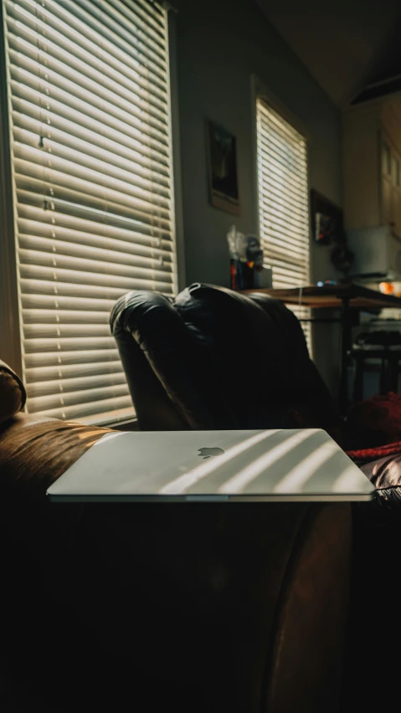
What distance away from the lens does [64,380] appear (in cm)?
170

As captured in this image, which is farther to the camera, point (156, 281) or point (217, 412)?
point (156, 281)

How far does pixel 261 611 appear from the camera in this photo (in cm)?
48

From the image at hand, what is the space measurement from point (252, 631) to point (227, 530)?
103 mm

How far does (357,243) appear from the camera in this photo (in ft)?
16.1

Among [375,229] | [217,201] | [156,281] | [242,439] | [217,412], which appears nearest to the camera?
[242,439]

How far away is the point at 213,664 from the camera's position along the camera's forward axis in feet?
1.61

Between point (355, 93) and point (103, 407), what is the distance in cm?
439

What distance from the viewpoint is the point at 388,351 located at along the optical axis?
10.5ft

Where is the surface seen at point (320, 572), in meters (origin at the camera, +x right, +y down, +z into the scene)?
(0.14, 0.25, 0.54)

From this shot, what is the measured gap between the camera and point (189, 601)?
1.64 ft

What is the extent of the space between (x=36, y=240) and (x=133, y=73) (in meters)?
1.03

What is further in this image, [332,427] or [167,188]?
[167,188]

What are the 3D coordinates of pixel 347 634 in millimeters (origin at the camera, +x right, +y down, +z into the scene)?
(230, 434, 724)

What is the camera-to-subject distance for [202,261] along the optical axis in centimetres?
260

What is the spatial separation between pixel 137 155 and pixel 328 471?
196 centimetres

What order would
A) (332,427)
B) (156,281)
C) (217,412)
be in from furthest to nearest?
(156,281) > (332,427) > (217,412)

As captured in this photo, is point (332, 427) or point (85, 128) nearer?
point (332, 427)

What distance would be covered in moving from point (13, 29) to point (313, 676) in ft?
6.17

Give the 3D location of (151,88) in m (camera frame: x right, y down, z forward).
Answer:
(-0.23, -1.26, 2.18)

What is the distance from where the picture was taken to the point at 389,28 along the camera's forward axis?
150 inches

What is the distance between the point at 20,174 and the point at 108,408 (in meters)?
0.92

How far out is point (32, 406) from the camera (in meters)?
1.58
